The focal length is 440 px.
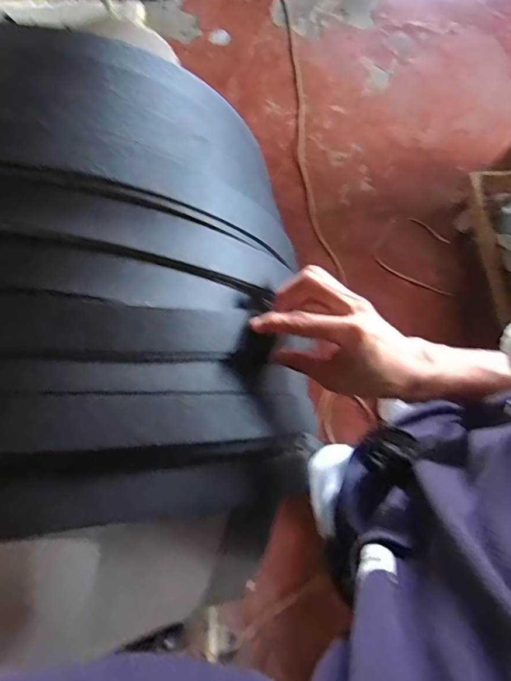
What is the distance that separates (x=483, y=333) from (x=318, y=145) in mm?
952

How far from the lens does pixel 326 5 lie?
1795 mm

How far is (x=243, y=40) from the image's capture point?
5.844ft

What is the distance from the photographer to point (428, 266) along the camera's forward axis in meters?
1.600

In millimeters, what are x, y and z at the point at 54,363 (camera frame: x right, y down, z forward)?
(-129, 9, 291)

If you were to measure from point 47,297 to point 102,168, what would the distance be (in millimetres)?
92

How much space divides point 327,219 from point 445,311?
1.783 feet

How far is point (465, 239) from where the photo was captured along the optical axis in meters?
1.602

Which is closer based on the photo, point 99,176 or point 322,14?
point 99,176

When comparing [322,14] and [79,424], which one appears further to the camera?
[322,14]

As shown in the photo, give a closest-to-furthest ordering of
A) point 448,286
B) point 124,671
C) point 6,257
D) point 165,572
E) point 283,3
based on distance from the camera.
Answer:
point 124,671, point 6,257, point 165,572, point 448,286, point 283,3

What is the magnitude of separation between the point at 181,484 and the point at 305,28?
2.199 metres

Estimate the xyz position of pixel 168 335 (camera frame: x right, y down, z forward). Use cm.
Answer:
(-6.3, -1.0, 32.1)

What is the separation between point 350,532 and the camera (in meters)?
0.520

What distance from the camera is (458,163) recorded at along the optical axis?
1677 millimetres

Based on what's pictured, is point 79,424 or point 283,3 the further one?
point 283,3

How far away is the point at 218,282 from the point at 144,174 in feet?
0.341

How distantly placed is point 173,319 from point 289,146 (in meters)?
1.560

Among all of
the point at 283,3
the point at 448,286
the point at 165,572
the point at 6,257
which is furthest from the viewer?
the point at 283,3

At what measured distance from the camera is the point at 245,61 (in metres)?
1.764

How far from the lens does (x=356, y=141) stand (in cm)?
168.2

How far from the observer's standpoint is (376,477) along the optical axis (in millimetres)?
506

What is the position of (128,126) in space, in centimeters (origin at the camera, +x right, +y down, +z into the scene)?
(-9.3, -15.8, 28.7)
